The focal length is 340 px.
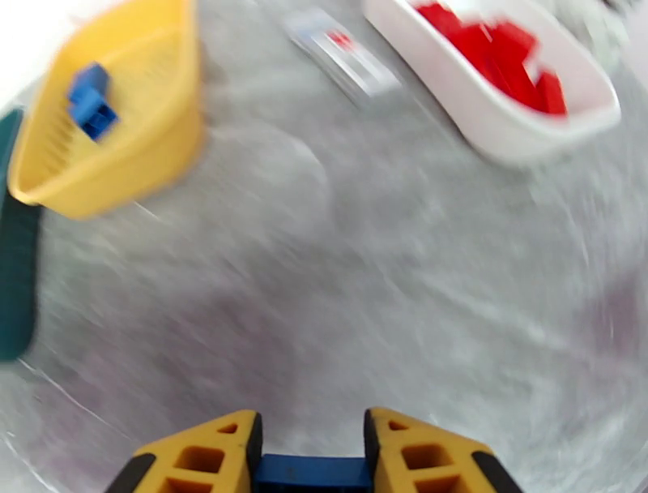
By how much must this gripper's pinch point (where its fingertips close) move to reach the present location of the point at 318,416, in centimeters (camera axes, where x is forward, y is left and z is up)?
(8.0, 0.0, -4.0)

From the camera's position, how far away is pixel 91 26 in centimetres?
23.2

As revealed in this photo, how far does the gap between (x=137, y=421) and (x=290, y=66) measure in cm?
28.8

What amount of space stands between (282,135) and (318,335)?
0.448ft

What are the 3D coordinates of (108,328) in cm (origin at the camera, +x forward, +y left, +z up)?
(19.2, 13.9, -5.0)

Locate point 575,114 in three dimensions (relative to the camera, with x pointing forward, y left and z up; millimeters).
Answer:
(208, -230, 123)

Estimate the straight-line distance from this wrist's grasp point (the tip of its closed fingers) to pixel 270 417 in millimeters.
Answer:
95

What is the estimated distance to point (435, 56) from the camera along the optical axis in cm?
18.8

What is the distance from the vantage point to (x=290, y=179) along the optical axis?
21.5 centimetres

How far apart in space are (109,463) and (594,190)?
421mm

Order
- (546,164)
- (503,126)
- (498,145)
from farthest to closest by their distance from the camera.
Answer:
1. (546,164)
2. (498,145)
3. (503,126)

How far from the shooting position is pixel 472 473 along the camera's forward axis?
0.170 feet

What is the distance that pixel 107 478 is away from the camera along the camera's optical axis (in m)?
0.158

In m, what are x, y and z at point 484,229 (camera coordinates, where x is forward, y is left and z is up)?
(0.197, -0.108, 0.016)

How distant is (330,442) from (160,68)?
0.334 m

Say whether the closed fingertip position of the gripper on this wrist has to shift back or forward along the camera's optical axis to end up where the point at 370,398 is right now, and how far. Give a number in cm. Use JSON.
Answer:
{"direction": "forward", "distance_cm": 8.1}

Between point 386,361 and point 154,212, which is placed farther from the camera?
point 154,212

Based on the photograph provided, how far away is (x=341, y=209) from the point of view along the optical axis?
0.678ft

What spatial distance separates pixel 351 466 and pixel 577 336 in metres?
0.191

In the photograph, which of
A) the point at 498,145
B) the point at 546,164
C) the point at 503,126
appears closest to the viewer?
the point at 503,126

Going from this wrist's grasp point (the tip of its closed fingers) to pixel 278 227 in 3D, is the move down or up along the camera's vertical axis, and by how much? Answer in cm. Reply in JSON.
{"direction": "up", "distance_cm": 6.4}

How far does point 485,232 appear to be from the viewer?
0.196 metres

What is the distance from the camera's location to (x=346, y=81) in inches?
8.88

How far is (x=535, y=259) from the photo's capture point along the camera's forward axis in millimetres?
188

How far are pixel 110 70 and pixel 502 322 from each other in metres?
0.421
